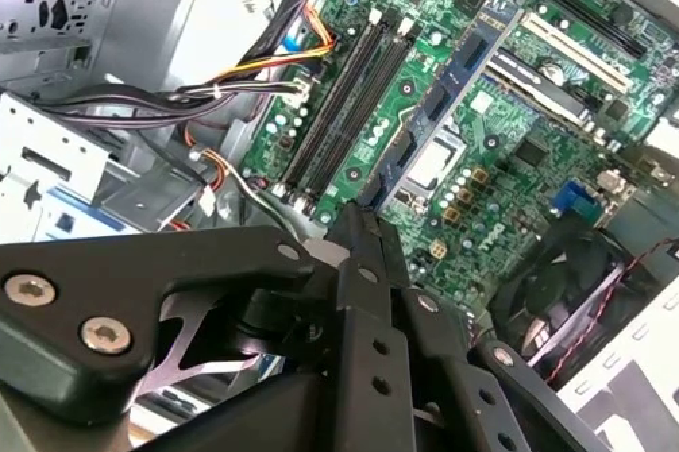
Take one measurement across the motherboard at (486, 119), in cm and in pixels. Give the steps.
Real size: about 24.4 cm
Edge pixels: (321, 10), (605, 198)
Apparent size = sqrt((605 - 321)^2 + (198 - 10)^2) = 341 px
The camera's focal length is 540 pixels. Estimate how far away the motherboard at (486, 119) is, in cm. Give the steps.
Depth = focal length * real size / apparent size = 540 * 24.4 / 341 = 38.6 cm
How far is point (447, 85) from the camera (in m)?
0.178
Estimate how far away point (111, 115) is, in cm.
33.7
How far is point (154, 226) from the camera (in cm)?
30.8
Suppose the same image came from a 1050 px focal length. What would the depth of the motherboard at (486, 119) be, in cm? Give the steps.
Depth = focal length * real size / apparent size = 1050 * 24.4 / 341 = 75.1 cm
